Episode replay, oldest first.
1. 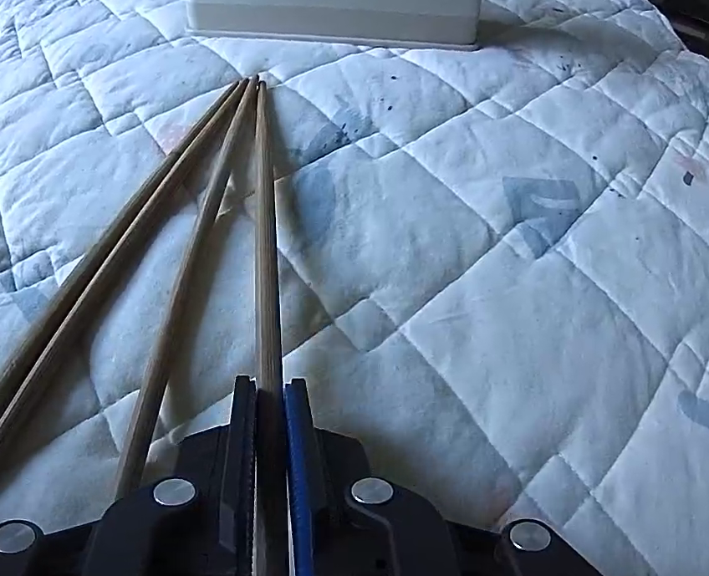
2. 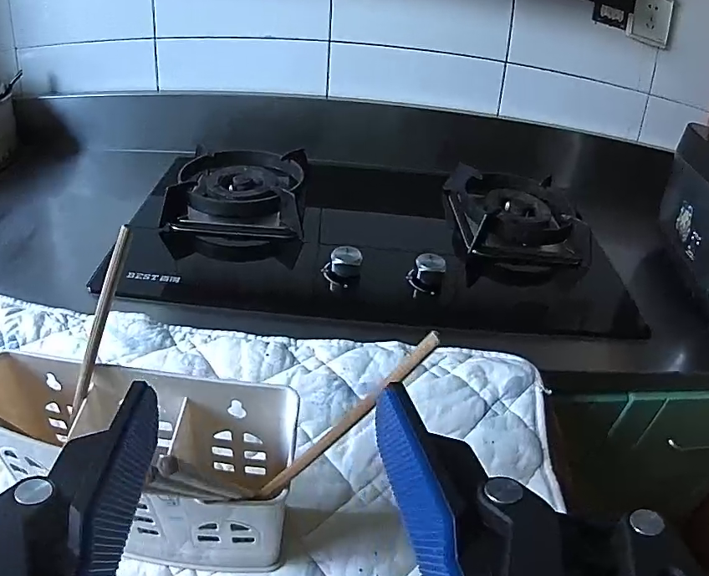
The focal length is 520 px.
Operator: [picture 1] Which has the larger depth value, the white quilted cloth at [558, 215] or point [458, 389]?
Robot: The white quilted cloth at [558, 215]
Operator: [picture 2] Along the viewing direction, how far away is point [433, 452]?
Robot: Approximately 9.9 cm
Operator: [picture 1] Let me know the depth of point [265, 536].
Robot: Approximately 10.6 cm
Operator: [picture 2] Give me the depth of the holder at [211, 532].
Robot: Approximately 29.0 cm
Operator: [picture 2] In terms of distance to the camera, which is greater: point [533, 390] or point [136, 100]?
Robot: Point [136, 100]
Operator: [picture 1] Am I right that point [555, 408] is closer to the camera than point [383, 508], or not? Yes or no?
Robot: No
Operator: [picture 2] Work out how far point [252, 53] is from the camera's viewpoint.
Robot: Approximately 87.5 cm
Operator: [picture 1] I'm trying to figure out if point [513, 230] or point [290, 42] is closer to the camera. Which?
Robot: Point [513, 230]
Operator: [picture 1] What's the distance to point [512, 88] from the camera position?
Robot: Approximately 27.4 cm
